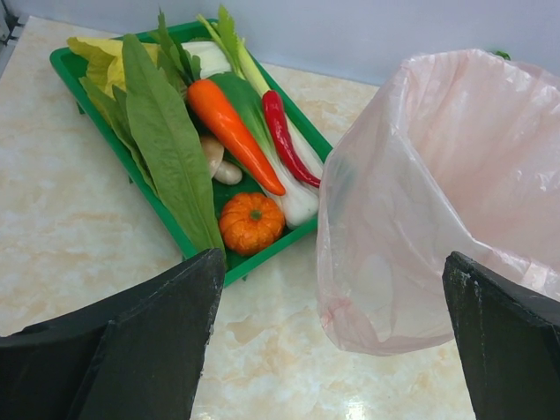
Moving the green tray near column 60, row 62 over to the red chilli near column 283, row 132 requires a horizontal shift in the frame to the right.
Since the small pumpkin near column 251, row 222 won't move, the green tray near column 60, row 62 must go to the right in the image to meet it.
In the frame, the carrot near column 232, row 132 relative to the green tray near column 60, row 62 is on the right.
